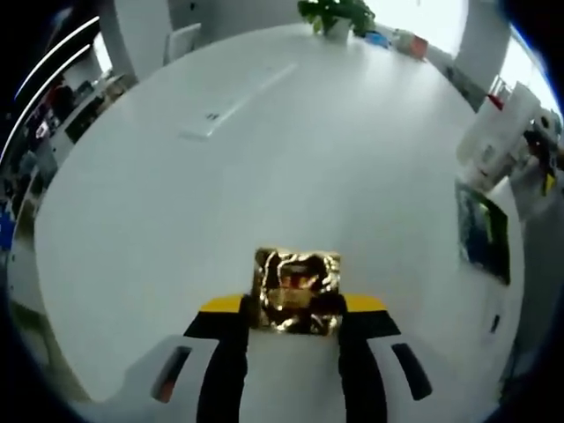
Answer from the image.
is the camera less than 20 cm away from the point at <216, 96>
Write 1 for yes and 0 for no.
0

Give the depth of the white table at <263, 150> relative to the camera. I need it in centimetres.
Around 19 cm.

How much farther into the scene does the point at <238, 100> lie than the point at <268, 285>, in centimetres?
Around 13 cm.

